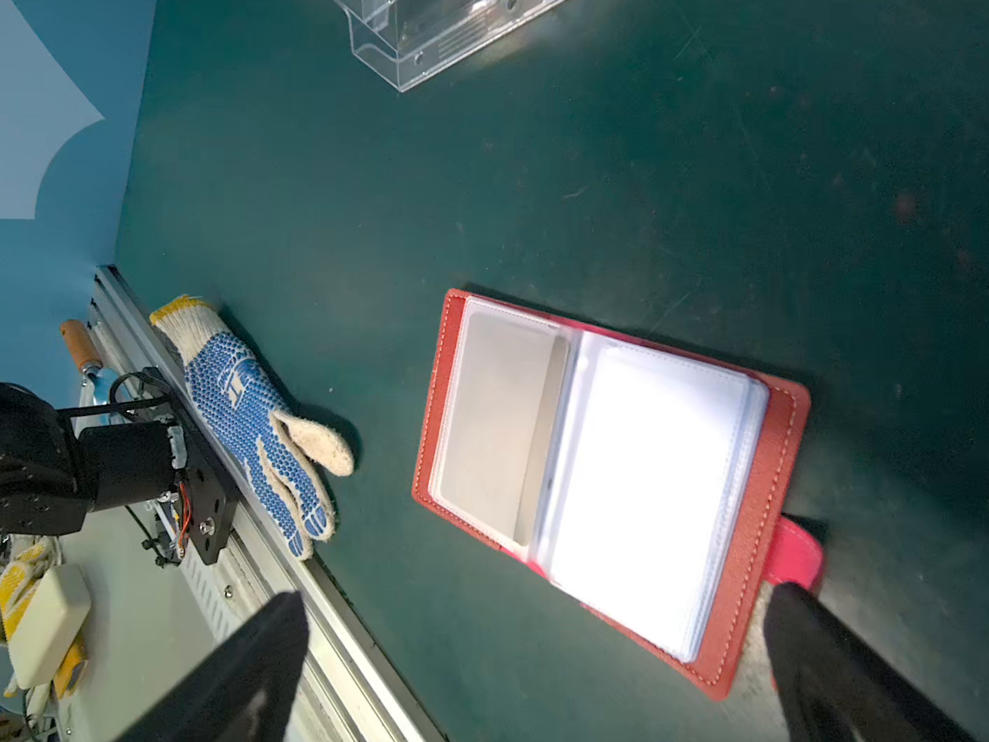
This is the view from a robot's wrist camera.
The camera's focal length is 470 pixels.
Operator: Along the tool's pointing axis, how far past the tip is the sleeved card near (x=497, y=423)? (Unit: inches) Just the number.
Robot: 4.6
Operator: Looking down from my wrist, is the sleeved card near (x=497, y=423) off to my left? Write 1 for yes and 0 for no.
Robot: 1
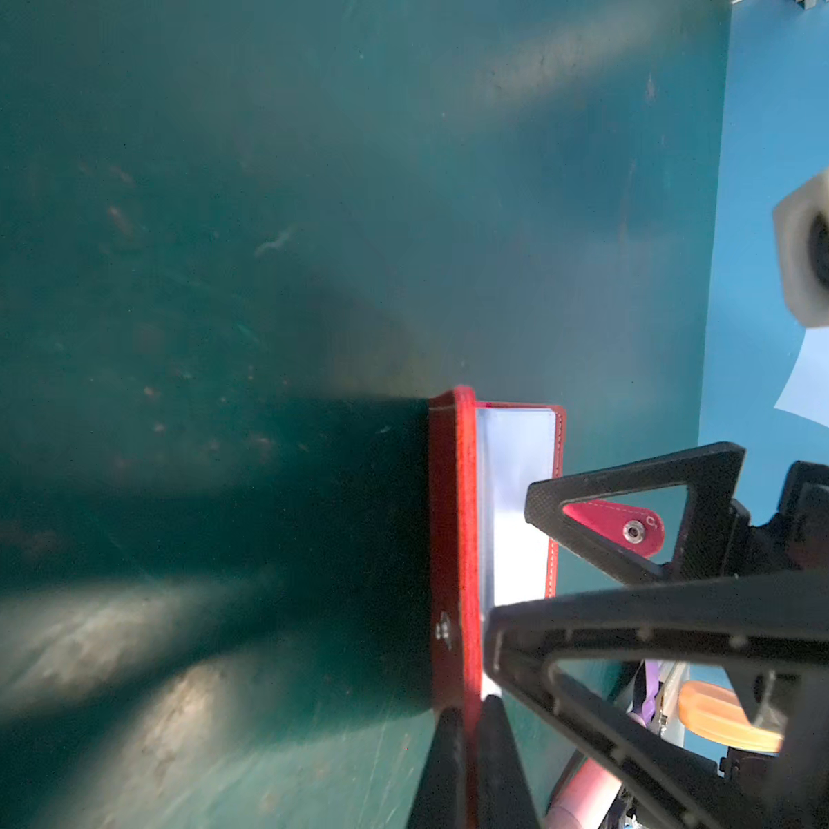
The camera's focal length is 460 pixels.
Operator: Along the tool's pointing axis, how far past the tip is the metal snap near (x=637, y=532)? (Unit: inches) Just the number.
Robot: 3.3
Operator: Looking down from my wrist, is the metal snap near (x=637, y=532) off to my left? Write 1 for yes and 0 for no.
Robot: 0
